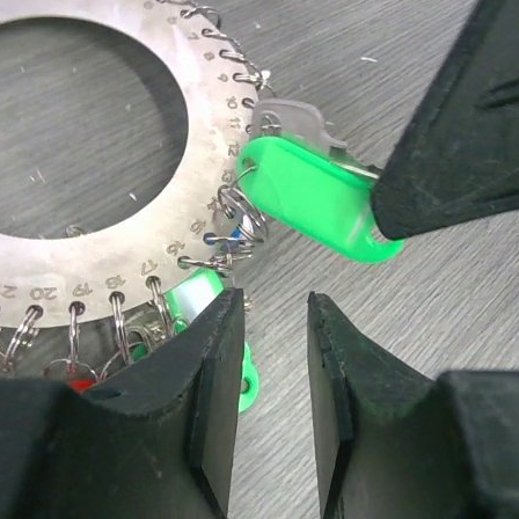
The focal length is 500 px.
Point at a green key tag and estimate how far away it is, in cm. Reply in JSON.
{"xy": [298, 188], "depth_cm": 12.8}
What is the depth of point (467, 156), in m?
0.107
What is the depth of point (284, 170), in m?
0.127
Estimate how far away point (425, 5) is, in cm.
28.7
